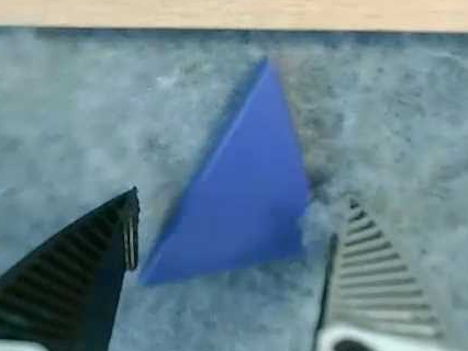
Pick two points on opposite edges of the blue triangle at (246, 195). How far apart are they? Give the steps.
True size: about 2.9 cm
Edges: (201, 168), (300, 227)
Apparent size = sqrt((300 - 201)^2 + (227 - 168)^2) = 115 px
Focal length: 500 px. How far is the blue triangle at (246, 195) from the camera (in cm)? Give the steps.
Depth = focal length * true size / apparent size = 500 * 2.9 / 115 = 12.6 cm
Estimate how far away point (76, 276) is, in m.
0.094
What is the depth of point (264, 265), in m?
0.135
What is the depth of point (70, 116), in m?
0.127
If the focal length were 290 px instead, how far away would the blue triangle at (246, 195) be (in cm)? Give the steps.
Depth = focal length * true size / apparent size = 290 * 2.9 / 115 = 7.3 cm
